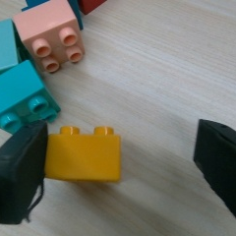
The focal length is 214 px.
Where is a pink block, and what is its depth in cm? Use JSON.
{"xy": [53, 31], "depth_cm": 11.4}
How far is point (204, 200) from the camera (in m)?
0.109
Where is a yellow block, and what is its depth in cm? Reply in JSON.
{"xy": [84, 155], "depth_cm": 8.7}
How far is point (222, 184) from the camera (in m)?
0.075
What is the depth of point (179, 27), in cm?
14.4
